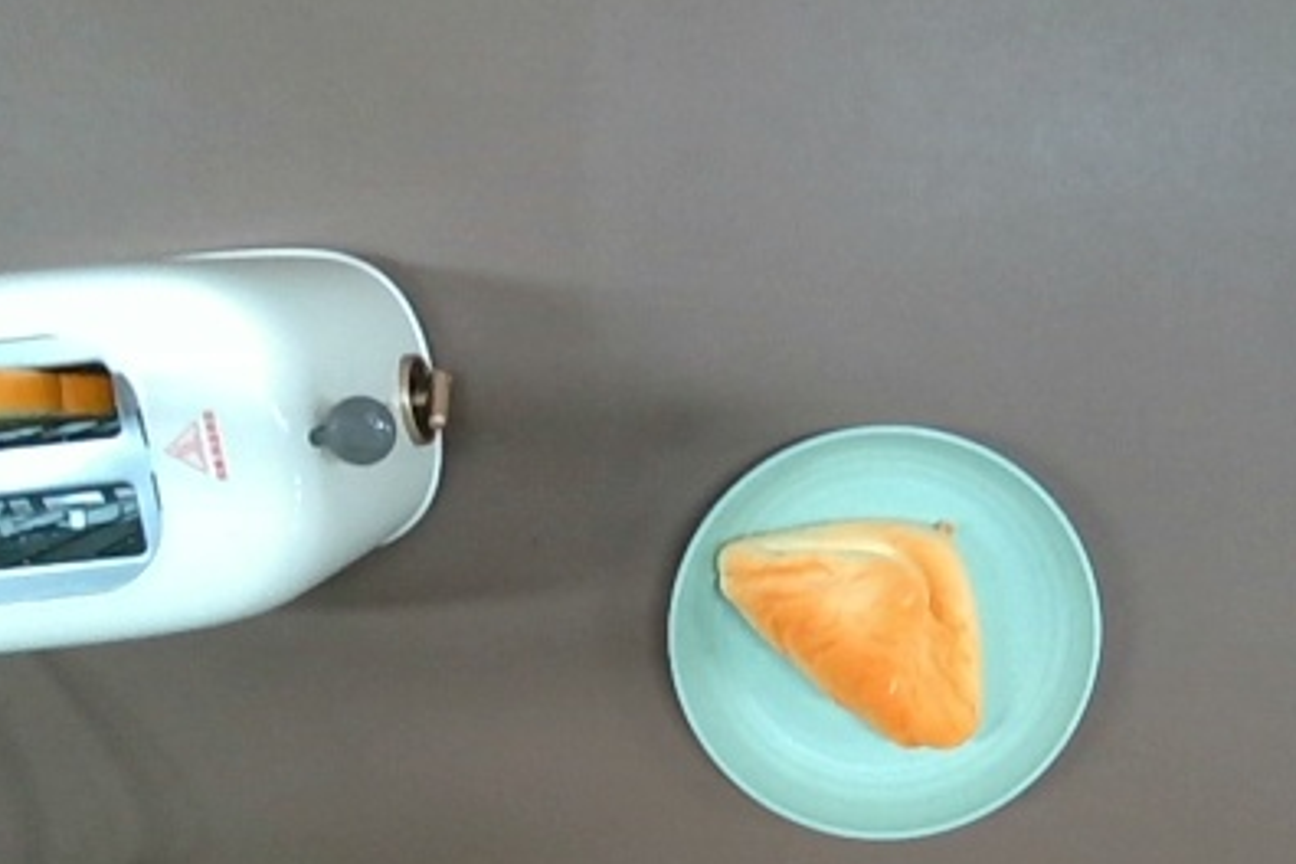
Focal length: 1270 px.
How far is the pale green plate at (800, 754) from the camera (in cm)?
59.4
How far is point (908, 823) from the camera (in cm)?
61.2
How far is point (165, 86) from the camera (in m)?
0.553
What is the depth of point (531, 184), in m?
0.564
